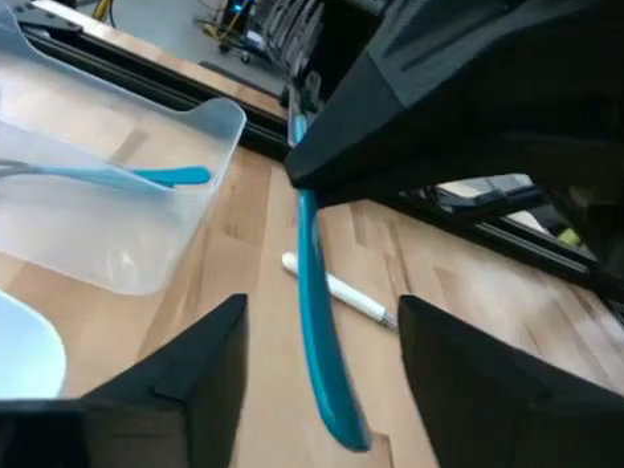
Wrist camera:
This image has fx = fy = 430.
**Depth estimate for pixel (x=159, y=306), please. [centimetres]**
The camera is 23.8 cm from pixel (x=159, y=306).

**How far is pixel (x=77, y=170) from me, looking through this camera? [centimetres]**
I'd say 26.9 cm.

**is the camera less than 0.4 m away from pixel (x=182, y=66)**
No

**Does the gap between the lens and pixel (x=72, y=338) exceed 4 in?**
Yes

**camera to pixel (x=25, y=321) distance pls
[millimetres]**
Maybe 113 mm.

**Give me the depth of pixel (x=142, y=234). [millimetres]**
About 275 mm from the camera.

